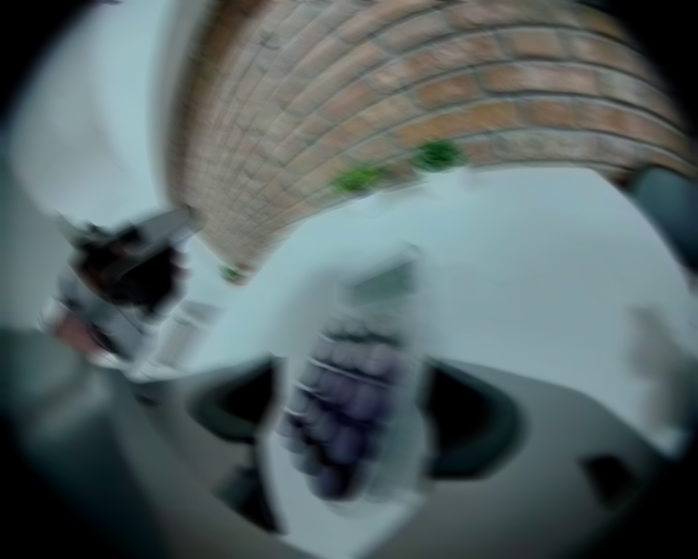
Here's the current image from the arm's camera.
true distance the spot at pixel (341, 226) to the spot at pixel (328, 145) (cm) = 19.8
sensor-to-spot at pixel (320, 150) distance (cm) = 33.0
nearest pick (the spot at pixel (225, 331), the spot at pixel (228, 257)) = spot at pixel (225, 331)
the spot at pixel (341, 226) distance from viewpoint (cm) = 32.7
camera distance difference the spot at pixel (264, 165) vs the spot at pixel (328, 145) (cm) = 10.7
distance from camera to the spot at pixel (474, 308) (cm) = 11.2
